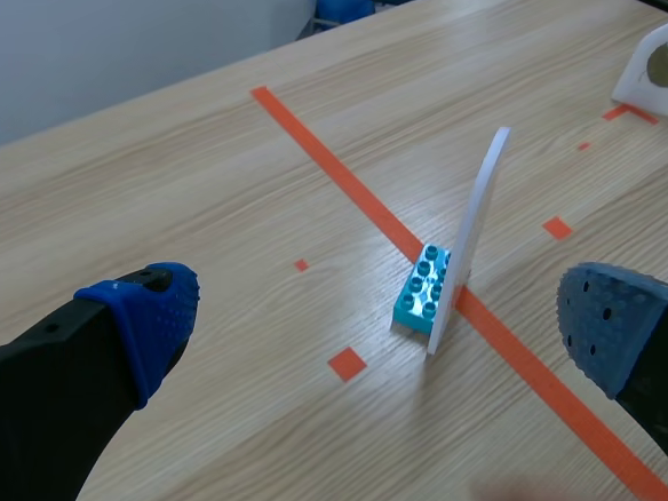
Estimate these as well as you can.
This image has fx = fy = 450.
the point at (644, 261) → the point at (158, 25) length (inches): 43.0
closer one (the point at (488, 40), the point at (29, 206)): point at (29, 206)
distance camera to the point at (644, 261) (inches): 13.9
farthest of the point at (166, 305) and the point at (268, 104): point at (268, 104)
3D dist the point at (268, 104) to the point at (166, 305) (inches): 16.7
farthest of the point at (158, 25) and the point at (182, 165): point at (158, 25)
